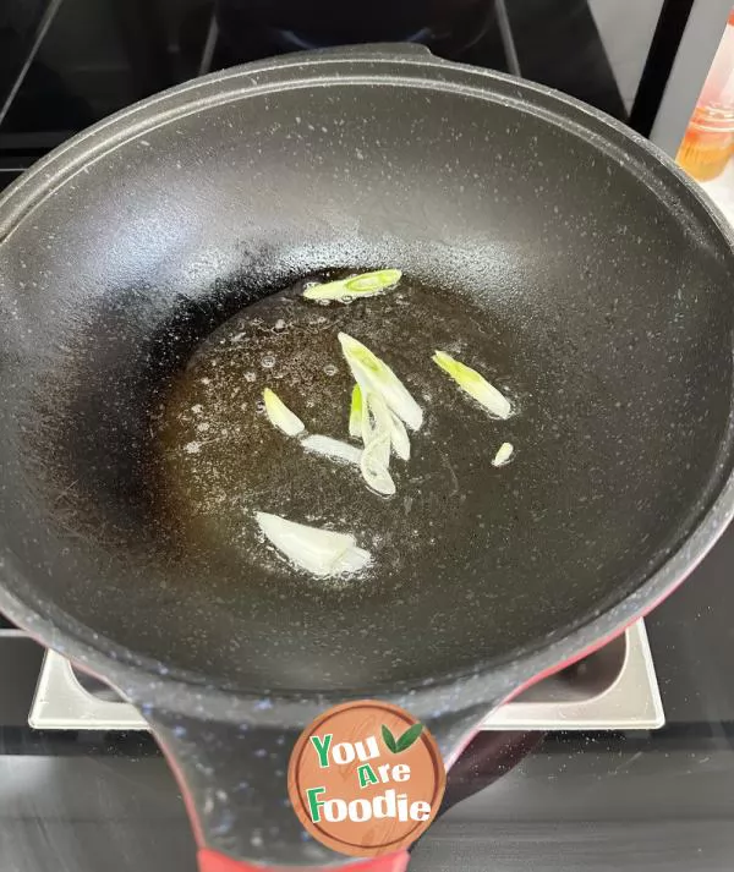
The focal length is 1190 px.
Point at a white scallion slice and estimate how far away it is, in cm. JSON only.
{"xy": [313, 546], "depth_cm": 49.5}
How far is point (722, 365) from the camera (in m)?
0.463
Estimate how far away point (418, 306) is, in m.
0.582
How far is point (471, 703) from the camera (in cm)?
39.4
